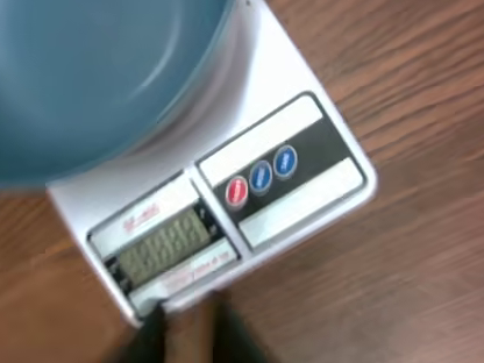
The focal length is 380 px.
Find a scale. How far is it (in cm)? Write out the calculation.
Pixel: (253, 171)
Opposite edges: (77, 241), (318, 80)
Apparent size = √((318 - 77)² + (241 - 80)²) = 290 px
True size ≈ 15.1 cm
Distance from the camera = focal length × true size / apparent size = 380 × 15.1 / 290 = 19.8 cm
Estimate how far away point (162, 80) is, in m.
0.18
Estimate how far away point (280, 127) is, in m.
0.19
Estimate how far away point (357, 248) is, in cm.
19.9
